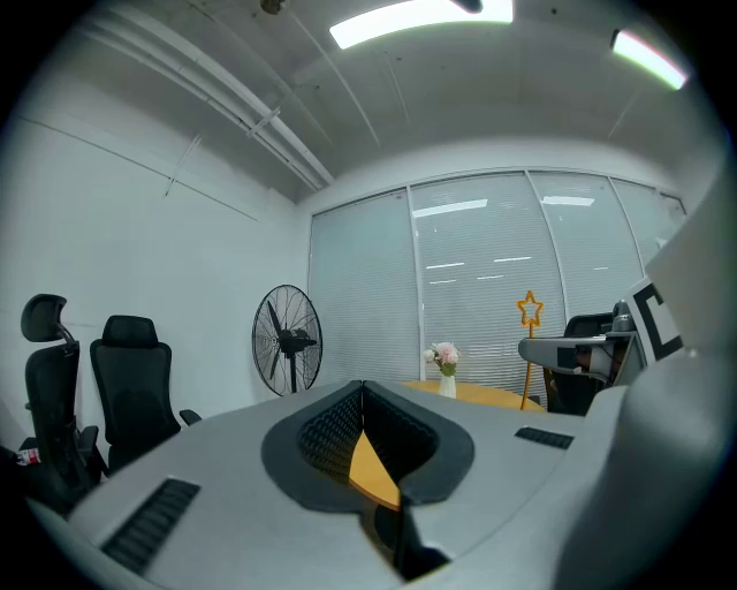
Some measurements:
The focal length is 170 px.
Going straight from the surface at (487,246) to the star at (529,308) covers 569 millimetres.
Seen from the camera, the surface at (487,246) lies at a depth of 1184 millimetres.
Between the surface at (324,140) and the surface at (263,236), the greater distance from the camera belongs to the surface at (324,140).
The image puts the star at (529,308) at a depth of 1003 millimetres.
In this photo, of the surface at (525,235) and the surface at (240,304), the one closer to the camera is the surface at (525,235).
